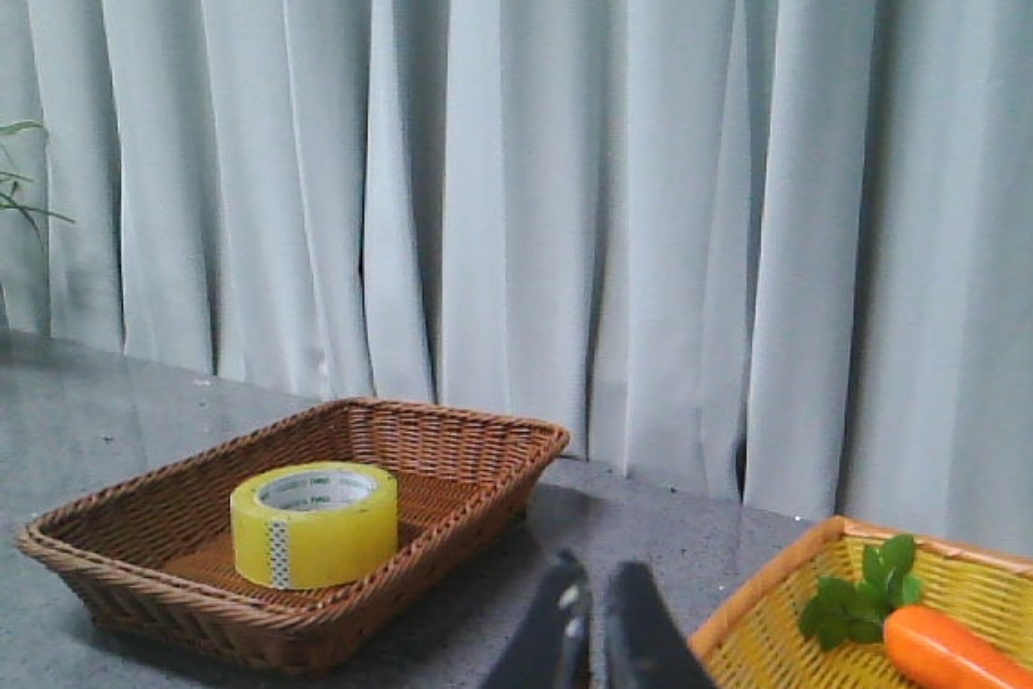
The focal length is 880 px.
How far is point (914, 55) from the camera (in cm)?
63.8
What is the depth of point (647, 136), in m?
0.720
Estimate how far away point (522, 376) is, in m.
0.870
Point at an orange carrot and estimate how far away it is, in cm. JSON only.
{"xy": [932, 648], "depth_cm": 48.5}
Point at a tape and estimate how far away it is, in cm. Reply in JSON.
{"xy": [316, 523], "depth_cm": 57.7}
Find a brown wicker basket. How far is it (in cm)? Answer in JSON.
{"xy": [142, 548], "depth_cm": 62.0}
